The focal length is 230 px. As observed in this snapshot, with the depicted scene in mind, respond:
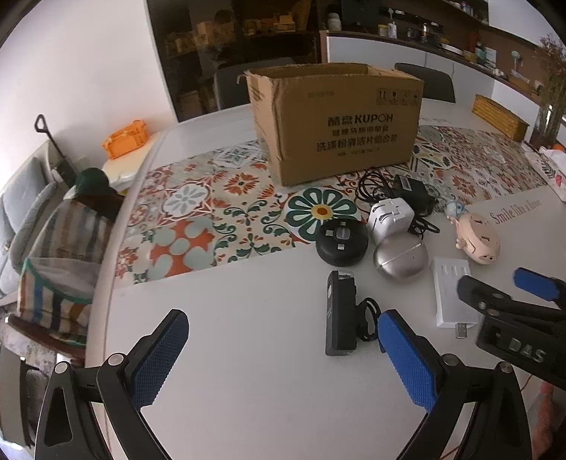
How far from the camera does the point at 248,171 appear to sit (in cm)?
36.5

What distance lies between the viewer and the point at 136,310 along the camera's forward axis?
210 millimetres

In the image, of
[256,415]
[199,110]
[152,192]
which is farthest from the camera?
[199,110]

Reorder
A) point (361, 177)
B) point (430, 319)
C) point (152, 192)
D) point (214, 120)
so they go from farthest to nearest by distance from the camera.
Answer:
point (214, 120), point (152, 192), point (361, 177), point (430, 319)

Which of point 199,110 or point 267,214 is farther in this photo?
point 199,110

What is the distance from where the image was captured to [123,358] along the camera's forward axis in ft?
0.195

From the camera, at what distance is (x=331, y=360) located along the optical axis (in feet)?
0.544

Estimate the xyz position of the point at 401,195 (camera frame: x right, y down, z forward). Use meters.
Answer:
(0.143, -0.044, 0.250)

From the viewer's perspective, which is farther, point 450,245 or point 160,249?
point 160,249

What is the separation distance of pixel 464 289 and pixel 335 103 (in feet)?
0.772

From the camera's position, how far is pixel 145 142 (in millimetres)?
1263

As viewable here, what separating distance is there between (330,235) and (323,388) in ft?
0.465

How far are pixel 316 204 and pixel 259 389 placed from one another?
223 millimetres

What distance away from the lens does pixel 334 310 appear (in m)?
0.170

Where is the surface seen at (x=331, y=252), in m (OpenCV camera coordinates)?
(0.046, 0.021, 0.215)

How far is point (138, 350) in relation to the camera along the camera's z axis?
66mm

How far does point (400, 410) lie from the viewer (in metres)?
0.125

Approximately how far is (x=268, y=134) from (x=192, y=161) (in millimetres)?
201

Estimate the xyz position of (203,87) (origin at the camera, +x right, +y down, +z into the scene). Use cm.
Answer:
(-44.9, -82.4, 108.7)

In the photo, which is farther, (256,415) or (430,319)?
(430,319)

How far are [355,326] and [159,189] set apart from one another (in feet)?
1.238

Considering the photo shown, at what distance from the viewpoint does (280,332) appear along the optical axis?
187 millimetres

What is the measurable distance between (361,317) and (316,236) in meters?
0.094
